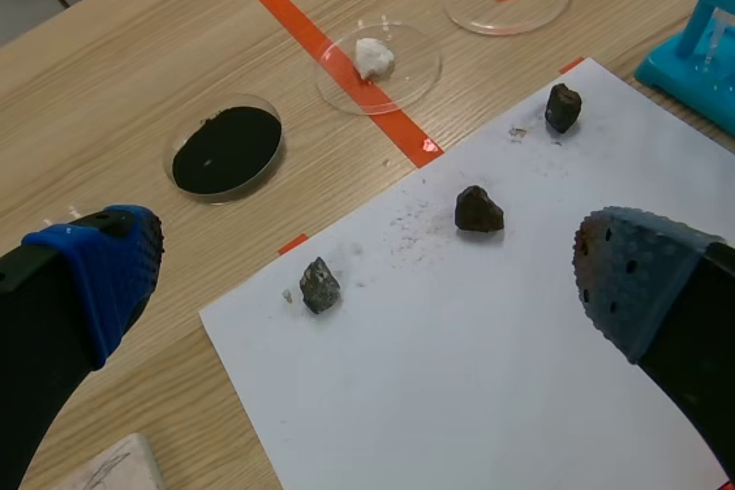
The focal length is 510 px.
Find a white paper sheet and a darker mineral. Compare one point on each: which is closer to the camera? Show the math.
White paper sheet: pixel (455, 399), depth ≈ 25.0 cm
Darker mineral: pixel (476, 213), depth ≈ 27.9 cm
Comparison: 25.0 < 27.9
Answer: white paper sheet
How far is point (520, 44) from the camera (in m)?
0.35
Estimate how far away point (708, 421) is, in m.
0.08
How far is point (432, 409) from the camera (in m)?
0.25
